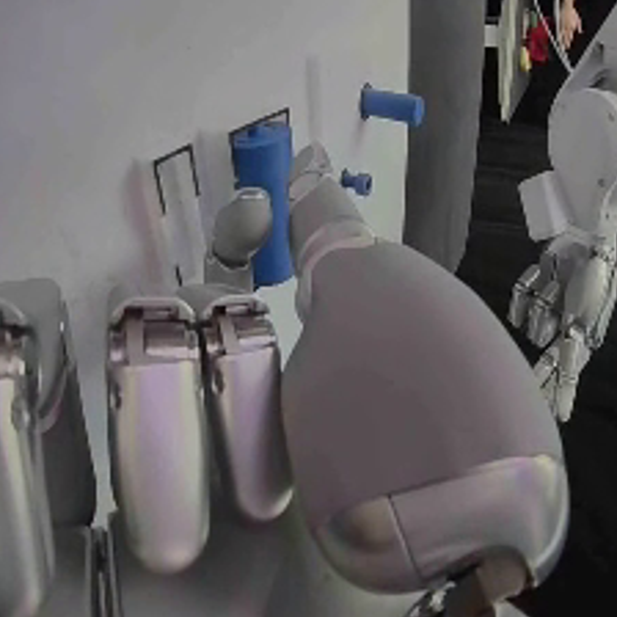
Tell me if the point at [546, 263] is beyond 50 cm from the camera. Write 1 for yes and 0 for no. 0
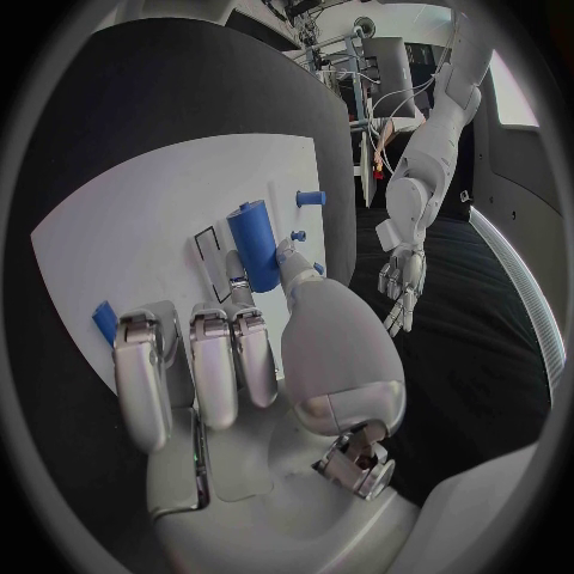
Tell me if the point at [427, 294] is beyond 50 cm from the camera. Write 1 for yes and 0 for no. 1
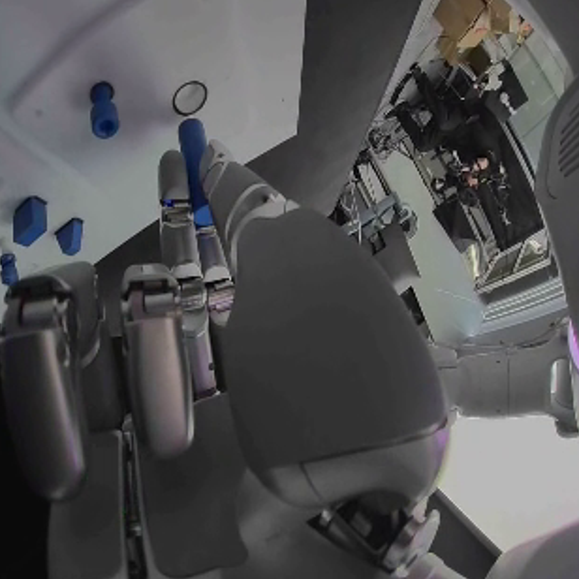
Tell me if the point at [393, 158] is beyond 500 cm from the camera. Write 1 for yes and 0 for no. 0
